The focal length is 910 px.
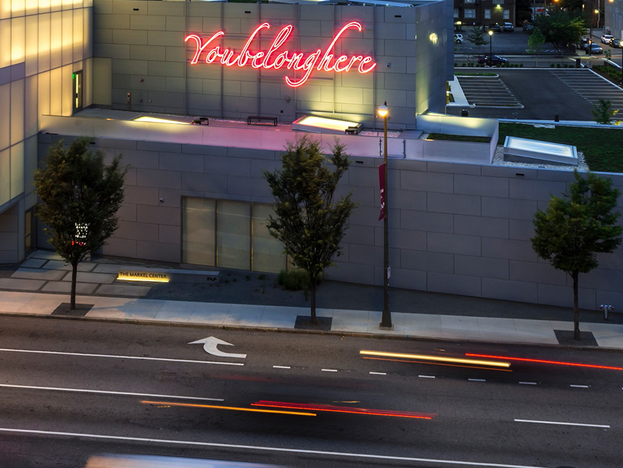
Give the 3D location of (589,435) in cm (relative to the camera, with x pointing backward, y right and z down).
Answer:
(-2425, 720, 520)

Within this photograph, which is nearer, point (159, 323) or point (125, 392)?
point (125, 392)

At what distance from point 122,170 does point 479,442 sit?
71.5 ft

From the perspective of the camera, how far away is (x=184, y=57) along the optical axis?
47.2 metres

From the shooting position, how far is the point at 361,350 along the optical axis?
100 feet

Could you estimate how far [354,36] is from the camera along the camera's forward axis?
4380 centimetres

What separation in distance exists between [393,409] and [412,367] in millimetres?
3567

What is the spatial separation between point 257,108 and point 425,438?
25.9 metres

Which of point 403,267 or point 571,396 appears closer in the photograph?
point 571,396

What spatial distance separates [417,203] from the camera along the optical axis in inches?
1419

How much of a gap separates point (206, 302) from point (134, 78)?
18.1 meters

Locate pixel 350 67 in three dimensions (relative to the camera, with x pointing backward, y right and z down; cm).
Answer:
(-4421, 192, -813)

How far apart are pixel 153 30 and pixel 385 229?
21.1 m

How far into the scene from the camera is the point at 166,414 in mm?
25106

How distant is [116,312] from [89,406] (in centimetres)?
847

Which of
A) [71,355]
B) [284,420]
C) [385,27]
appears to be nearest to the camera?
[284,420]

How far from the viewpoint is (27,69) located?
3993cm

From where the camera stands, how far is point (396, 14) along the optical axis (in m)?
43.0

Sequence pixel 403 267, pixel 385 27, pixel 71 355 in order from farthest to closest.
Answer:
pixel 385 27, pixel 403 267, pixel 71 355

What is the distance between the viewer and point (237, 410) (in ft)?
83.3

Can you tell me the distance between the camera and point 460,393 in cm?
2703

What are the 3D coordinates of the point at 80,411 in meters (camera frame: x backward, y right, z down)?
(-25.23, -6.35, 4.87)

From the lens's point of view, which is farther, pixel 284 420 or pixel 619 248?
pixel 619 248
